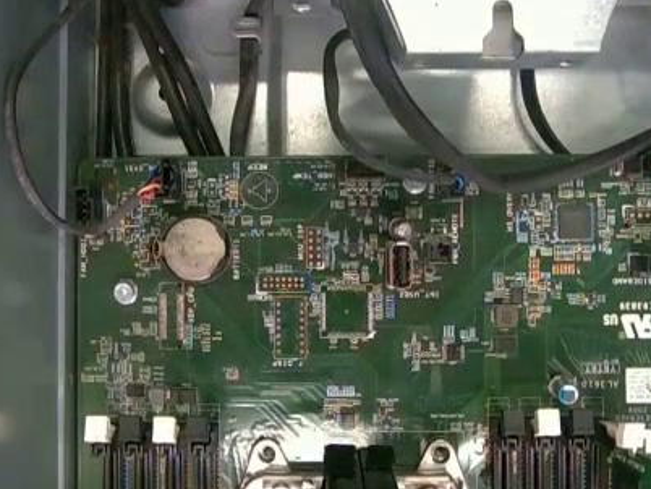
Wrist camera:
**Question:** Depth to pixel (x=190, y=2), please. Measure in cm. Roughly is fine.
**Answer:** 23cm

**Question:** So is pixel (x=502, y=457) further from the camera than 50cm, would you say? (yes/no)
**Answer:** no

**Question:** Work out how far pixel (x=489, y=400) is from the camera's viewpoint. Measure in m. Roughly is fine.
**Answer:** 0.21m

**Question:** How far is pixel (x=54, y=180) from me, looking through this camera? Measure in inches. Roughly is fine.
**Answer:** 8in

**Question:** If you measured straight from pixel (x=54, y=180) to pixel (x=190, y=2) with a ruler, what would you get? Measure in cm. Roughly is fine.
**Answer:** 8cm

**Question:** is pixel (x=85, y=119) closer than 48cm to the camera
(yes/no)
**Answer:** yes

